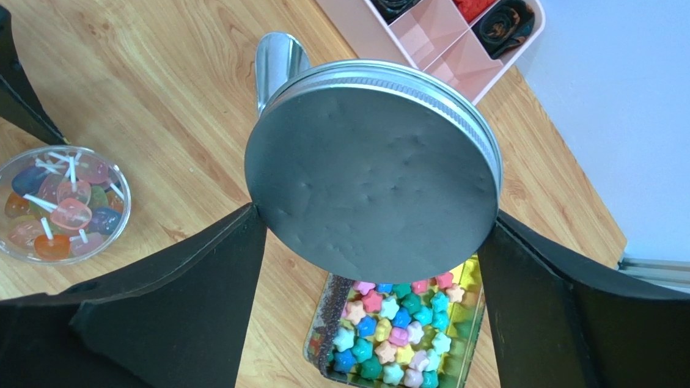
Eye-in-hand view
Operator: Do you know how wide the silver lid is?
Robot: approx. 7.8 cm
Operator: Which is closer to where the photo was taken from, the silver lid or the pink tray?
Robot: the silver lid
